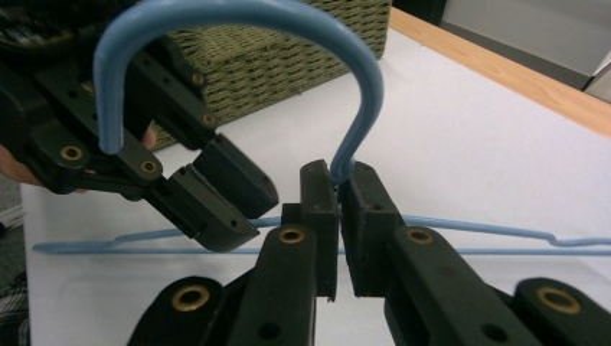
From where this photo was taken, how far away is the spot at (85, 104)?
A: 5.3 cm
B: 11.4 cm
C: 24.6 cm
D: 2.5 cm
B: 11.4 cm
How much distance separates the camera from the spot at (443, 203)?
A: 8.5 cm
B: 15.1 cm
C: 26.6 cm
C: 26.6 cm
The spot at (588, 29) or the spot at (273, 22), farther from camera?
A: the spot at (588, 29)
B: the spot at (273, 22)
A: the spot at (588, 29)
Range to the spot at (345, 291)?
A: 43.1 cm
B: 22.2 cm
B: 22.2 cm
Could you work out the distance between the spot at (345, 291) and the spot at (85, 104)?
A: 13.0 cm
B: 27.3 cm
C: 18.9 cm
C: 18.9 cm
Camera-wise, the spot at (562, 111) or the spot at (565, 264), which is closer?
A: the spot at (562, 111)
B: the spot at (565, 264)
B: the spot at (565, 264)
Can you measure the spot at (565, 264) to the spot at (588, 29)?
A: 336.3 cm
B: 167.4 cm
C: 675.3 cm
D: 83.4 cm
B: 167.4 cm
